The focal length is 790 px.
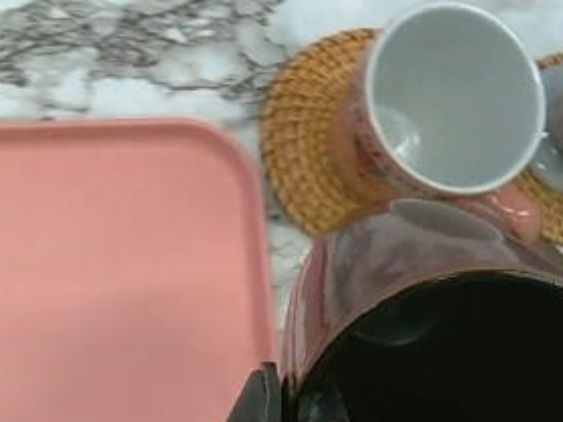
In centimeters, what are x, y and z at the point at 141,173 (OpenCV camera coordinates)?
(-5.9, -1.5, 34.0)

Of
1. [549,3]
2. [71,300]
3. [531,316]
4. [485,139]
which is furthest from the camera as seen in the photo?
[549,3]

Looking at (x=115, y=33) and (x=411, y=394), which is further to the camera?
(x=115, y=33)

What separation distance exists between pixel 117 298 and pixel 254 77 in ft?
0.378

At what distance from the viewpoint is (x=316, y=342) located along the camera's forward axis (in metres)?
0.128

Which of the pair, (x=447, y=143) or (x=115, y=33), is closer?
(x=447, y=143)

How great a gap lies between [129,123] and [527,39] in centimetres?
20.2

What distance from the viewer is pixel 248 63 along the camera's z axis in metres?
0.362

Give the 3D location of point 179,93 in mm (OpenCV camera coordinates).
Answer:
(-44, -50, 353)

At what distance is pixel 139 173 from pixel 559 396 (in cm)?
22.7

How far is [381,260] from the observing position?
0.456ft

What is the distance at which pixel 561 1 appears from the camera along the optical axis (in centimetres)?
40.5

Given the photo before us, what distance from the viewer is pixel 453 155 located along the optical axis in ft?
1.008

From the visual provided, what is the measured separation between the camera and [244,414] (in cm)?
11.9

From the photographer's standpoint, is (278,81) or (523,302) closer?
(523,302)

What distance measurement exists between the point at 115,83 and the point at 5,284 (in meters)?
0.096

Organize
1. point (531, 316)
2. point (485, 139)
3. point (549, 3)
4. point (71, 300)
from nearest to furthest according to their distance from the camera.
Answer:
point (531, 316) → point (485, 139) → point (71, 300) → point (549, 3)

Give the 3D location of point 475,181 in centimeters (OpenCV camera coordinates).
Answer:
(7.0, -1.0, 28.1)

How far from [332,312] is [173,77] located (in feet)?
0.788

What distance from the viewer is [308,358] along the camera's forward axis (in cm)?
12.7

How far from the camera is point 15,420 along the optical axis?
0.315 metres

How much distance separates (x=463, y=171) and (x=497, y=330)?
0.135 metres

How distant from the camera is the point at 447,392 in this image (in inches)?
6.78
